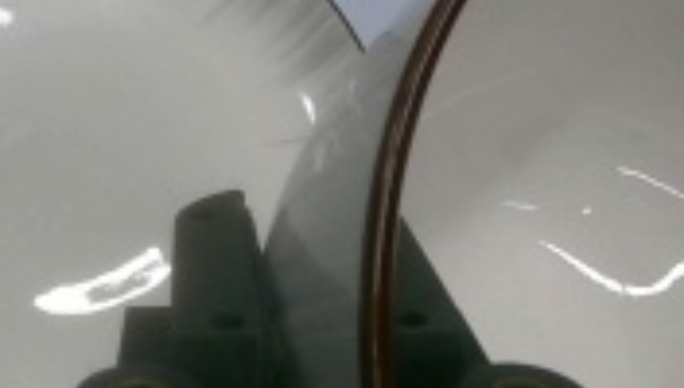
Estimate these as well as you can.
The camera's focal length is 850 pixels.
Query: What's the depth to the point at (359, 386)? Answer in a sentence.
Result: Relative to the camera, the point at (359, 386) sits at a depth of 7.0 centimetres.
Query: What is the distance between the camera and the point at (17, 261)? Answer in a sentence.
Result: The scene depth at the point at (17, 261) is 19.3 centimetres.
Query: How far off is the point at (40, 192) from whoever took this picture? Answer in a sentence.
Result: The camera sees the point at (40, 192) at a depth of 20.5 centimetres.
Query: How far is the point at (1, 281) from where the picture was taken? Answer in a sentence.
Result: In this image, the depth of the point at (1, 281) is roughly 18.8 centimetres.
Query: Can you measure the point at (425, 172) to the point at (359, 386)? Answer in a sentence.
Result: The straight-line distance between the point at (425, 172) and the point at (359, 386) is 6.5 centimetres.
Query: I want to know how far the point at (588, 343) is from the point at (40, 192). Answer in a sentence.
Result: The point at (588, 343) and the point at (40, 192) are 13.4 centimetres apart.
Query: How far off is the point at (619, 102) from whoever took this picture? Answer in a sentence.
Result: The distance from the camera to the point at (619, 102) is 12.8 centimetres.
